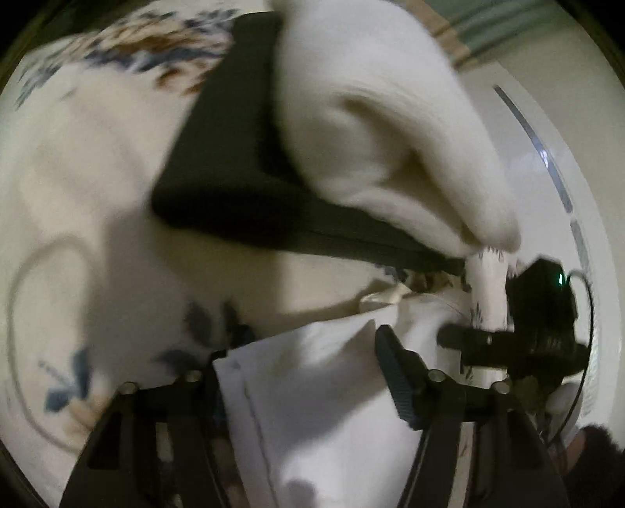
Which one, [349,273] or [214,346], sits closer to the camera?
[214,346]

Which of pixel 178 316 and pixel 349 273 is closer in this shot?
pixel 178 316

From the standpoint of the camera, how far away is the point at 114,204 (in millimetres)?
86

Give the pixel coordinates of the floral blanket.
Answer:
(77,176)

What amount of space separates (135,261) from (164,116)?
0.095 metres

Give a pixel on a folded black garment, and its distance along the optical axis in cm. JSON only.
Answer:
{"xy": [226, 176], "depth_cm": 10.2}

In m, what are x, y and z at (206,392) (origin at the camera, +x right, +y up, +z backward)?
(-0.041, -0.049, -0.073)

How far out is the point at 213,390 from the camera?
0.248ft

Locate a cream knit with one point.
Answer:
[371, 116]

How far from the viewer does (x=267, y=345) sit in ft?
0.342

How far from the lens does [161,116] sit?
10.8 centimetres

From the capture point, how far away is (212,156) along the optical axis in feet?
0.333

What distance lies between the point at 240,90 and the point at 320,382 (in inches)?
6.75

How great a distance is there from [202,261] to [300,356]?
0.067 meters

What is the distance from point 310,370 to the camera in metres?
0.108

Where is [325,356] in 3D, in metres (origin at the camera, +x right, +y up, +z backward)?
(0.005, -0.049, -0.115)

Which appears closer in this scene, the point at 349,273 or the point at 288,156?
the point at 288,156

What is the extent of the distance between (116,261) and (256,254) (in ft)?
0.253

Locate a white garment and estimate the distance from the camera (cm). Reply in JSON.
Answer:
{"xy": [312, 411], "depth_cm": 9.7}

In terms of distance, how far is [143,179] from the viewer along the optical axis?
0.098 m

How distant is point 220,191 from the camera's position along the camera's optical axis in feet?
0.332

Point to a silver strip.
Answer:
[547, 164]
